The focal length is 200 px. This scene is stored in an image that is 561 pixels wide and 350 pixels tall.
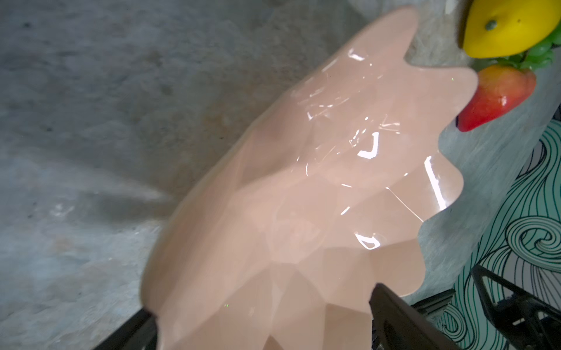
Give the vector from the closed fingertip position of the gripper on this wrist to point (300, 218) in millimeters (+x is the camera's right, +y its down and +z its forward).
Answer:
(22, -20, 75)

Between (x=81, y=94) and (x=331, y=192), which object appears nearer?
(x=81, y=94)

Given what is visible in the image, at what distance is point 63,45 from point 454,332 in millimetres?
961

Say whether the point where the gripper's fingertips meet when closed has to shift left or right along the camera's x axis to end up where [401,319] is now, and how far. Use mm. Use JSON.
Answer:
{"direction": "right", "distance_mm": 47}

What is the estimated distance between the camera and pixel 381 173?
0.191m

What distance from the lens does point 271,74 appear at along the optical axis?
0.125 metres

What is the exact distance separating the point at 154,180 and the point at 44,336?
0.108 meters

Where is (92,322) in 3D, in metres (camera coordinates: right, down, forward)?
(-0.117, 0.085, 0.125)

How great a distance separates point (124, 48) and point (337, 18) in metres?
0.127

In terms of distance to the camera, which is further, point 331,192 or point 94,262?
point 331,192

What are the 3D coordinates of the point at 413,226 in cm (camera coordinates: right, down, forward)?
(14.8, 4.7, 21.2)

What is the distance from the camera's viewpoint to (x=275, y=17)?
0.115m

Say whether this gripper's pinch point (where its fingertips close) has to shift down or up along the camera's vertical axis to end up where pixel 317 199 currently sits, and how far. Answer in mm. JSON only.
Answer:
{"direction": "up", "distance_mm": 35}

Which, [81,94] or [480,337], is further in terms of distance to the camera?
[480,337]

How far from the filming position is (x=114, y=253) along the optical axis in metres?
0.117

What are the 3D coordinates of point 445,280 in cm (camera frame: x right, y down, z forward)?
(43.9, 24.3, 50.9)

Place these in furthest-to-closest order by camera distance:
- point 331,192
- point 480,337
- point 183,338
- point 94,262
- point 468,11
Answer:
point 480,337
point 468,11
point 331,192
point 94,262
point 183,338

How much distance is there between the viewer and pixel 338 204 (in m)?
0.184

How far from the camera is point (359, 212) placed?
7.76 inches

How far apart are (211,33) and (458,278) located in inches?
34.24

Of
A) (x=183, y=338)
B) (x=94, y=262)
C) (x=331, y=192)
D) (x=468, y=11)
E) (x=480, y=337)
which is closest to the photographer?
(x=183, y=338)

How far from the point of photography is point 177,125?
11.1 centimetres

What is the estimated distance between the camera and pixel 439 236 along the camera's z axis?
37.5 cm

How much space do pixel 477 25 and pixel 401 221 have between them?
0.182 m

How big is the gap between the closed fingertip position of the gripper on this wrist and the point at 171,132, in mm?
97

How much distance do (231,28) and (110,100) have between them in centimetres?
7.0

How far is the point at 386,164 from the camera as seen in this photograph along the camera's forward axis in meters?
0.190
